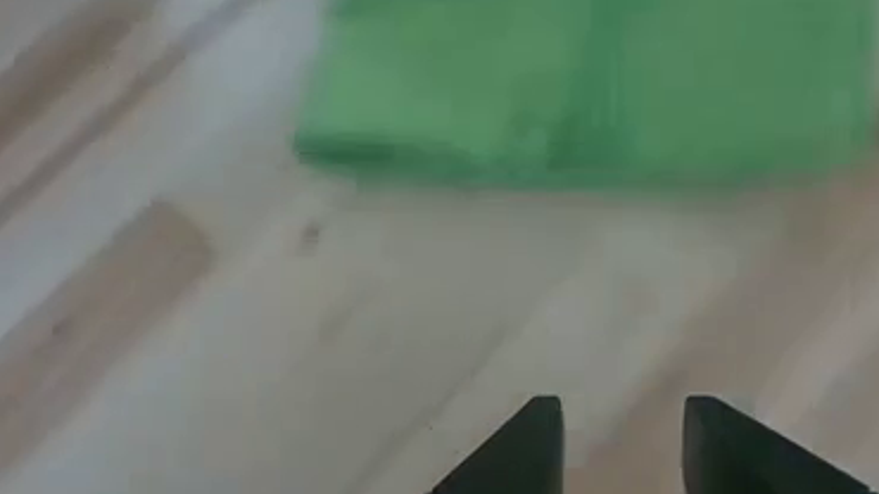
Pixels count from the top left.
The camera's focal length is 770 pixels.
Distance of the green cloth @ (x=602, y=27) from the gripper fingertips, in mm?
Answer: Approximately 222 millimetres
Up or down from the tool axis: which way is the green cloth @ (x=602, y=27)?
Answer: Up
